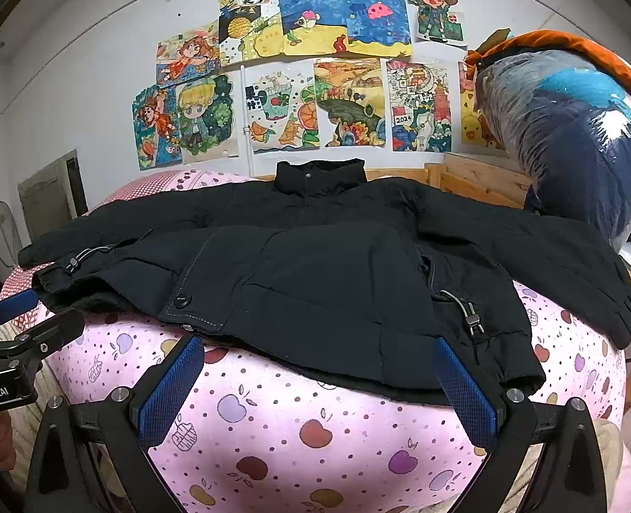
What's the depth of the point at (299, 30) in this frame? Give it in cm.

about 76.7 centimetres

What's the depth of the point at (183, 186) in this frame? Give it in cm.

about 64.6 centimetres

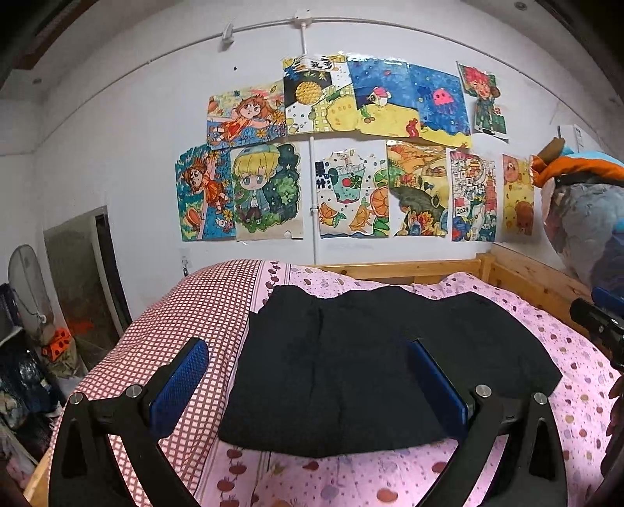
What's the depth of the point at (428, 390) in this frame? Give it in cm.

about 8.3 centimetres

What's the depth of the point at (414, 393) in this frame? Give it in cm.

about 23.3 centimetres

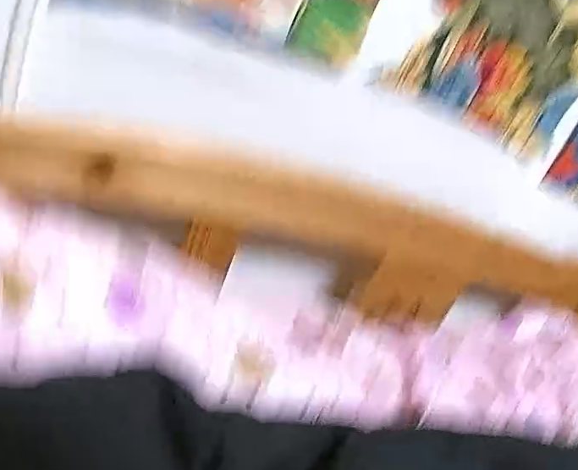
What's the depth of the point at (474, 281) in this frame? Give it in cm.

about 54.8 centimetres

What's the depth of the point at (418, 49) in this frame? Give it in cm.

about 46.2 centimetres

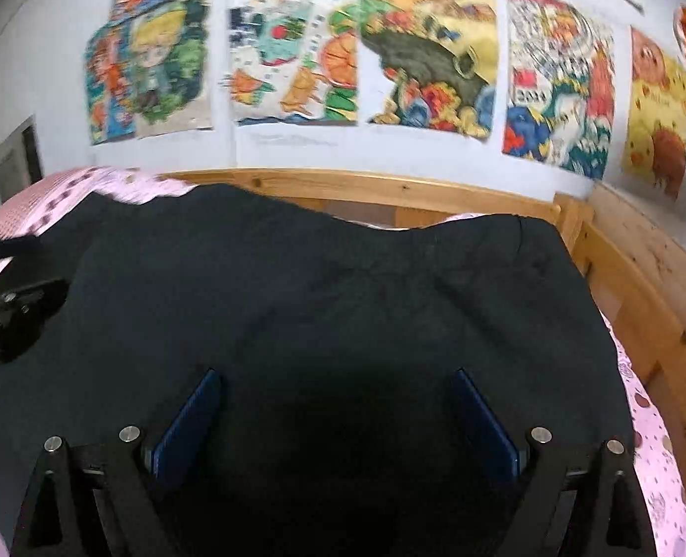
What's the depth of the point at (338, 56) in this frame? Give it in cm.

about 46.2 centimetres

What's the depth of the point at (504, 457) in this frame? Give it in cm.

about 6.5 centimetres

